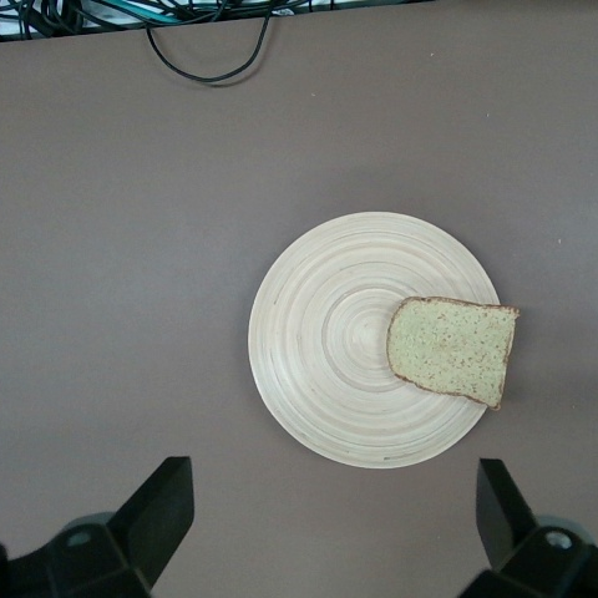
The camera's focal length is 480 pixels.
Input: Would the toast go between two walls 0.1 m apart? (Y/N)
Output: N
